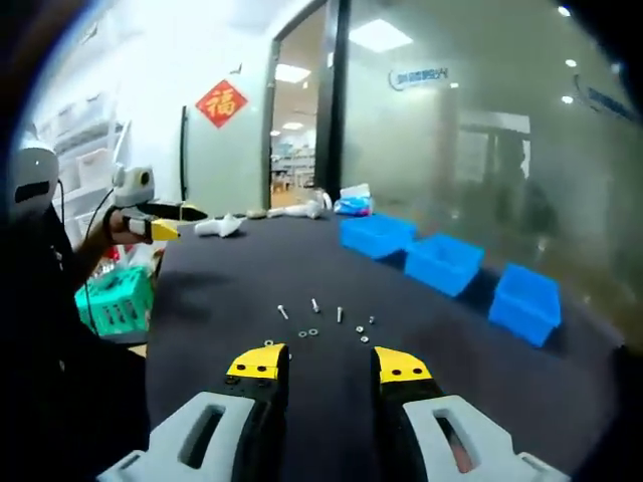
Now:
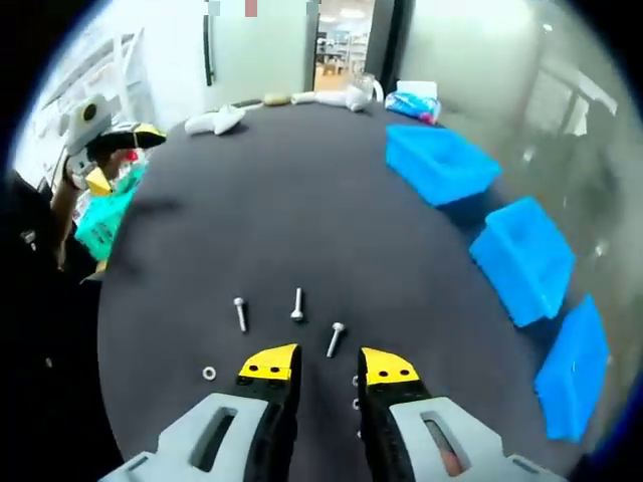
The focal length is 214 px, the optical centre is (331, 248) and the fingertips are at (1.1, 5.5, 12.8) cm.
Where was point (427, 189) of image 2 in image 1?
[371, 251]
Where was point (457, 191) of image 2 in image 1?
[391, 246]
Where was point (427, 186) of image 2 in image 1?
[371, 249]
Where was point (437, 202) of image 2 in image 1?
[380, 256]
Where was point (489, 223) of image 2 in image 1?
[410, 250]
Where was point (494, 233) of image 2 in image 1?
[418, 256]
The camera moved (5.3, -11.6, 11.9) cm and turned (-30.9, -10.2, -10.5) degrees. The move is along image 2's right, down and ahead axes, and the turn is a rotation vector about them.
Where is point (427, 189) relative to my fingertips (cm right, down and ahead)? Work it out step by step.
In image 1: (371, 251)
Lens distortion: too large to triangulate
Depth ~ 23.3 cm
Right of the camera ~ 11.6 cm
Down from the camera ~ -7.1 cm
Offset = (right, down, depth) - fingertips = (11.6, -7.1, 23.3) - (1.1, 5.5, 12.8) = (10.5, -12.6, 10.5) cm
Would the fingertips close on that exact spot? no
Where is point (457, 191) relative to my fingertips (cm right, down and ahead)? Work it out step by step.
In image 1: (391, 246)
Lens distortion: too large to triangulate
Depth ~ 22.6 cm
Right of the camera ~ 15.7 cm
Down from the camera ~ -7.1 cm
Offset = (right, down, depth) - fingertips = (15.7, -7.1, 22.6) - (1.1, 5.5, 12.8) = (14.6, -12.6, 9.8) cm
Would the fingertips close on that exact spot? no
